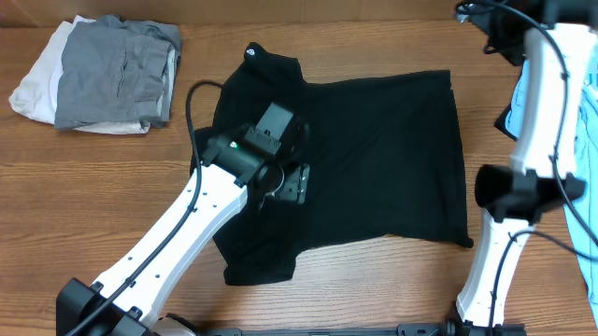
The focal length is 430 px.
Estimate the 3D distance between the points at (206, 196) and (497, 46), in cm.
52.5
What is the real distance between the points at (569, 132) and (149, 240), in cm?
50.0
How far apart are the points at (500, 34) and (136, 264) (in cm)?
60.4
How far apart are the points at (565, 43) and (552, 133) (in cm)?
10.5
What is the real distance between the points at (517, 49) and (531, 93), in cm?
17.5
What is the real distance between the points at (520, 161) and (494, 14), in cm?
26.1
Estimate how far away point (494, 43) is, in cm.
68.3
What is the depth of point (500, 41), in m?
0.68
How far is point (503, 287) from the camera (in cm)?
64.5
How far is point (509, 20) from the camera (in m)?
0.61
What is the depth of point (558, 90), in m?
0.51
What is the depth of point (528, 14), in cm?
53.5
